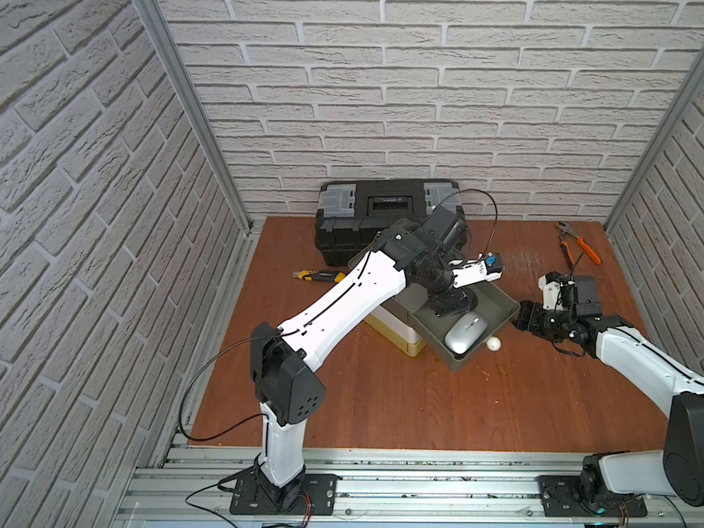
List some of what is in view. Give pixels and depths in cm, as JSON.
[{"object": "yellow black utility knife", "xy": [307, 275], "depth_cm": 108.7}, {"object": "orange handled pliers", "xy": [564, 233], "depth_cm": 120.7}]
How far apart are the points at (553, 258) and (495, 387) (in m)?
0.455
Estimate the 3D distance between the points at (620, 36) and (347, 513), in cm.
114.4
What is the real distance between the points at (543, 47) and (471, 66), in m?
0.161
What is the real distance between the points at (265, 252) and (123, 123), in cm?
51.0
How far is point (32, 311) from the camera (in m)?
0.554
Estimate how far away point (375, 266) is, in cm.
53.6
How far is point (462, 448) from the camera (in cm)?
82.2
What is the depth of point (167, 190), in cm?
86.9
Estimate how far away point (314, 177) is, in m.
1.134
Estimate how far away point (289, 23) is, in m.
0.816
